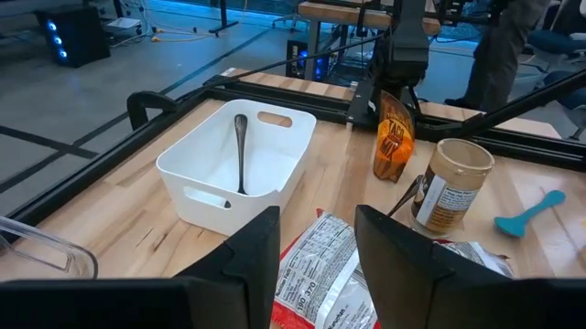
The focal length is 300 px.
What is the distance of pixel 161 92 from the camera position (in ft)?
8.49

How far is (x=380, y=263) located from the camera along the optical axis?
84 mm

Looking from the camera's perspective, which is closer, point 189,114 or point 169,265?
point 169,265

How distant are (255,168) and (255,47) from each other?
3641 millimetres

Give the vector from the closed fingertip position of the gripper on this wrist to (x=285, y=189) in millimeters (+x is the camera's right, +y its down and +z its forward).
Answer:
(-21, 7, 241)

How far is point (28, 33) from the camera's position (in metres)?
3.08

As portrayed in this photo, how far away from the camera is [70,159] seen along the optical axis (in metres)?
1.79

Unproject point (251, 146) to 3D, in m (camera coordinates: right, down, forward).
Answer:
(-0.069, -0.033, 0.475)

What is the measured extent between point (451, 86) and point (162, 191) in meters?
3.28

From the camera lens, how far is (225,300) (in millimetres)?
46

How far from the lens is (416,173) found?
469 mm

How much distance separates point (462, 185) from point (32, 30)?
430.5 cm

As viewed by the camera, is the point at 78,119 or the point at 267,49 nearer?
the point at 78,119

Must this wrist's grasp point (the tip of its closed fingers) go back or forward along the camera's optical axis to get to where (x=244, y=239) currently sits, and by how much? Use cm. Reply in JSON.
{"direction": "back", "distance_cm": 3.3}

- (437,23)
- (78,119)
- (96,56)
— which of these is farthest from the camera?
(96,56)

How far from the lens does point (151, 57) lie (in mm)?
3298

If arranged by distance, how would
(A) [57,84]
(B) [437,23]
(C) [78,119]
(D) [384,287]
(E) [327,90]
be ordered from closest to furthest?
(D) [384,287], (E) [327,90], (B) [437,23], (C) [78,119], (A) [57,84]

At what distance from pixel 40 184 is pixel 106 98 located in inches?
43.33

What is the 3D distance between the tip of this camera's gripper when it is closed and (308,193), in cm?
30.8

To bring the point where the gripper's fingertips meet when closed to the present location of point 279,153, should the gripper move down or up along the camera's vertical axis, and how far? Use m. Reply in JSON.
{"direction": "up", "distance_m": 0.040}

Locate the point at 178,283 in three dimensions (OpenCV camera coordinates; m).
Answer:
(-0.014, 0.014, 0.035)

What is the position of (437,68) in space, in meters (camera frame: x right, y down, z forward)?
(1.667, -1.163, 3.449)

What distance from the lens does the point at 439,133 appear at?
0.54 meters

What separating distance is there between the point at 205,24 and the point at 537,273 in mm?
4846

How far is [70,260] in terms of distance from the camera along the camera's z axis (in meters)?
0.21

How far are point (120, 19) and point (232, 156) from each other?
4338 mm

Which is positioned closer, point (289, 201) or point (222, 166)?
point (289, 201)
